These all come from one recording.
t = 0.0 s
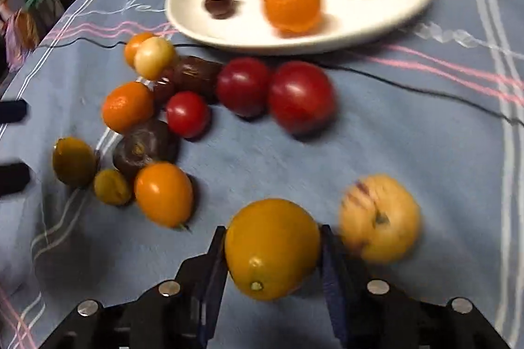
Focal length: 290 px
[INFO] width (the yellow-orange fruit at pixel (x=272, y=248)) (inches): 1.4
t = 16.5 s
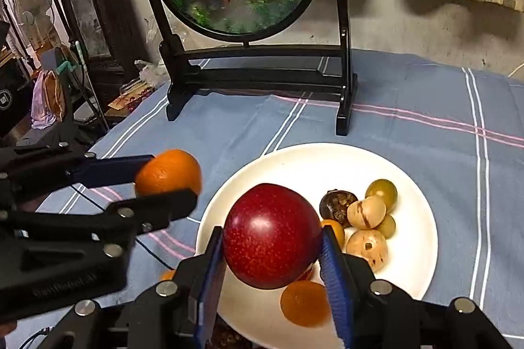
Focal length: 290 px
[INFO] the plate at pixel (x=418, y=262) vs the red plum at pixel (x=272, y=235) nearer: red plum
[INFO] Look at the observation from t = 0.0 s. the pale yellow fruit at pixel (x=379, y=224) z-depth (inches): 4.6
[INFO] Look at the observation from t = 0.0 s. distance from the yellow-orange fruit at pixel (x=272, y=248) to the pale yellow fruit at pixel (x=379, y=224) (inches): 2.0
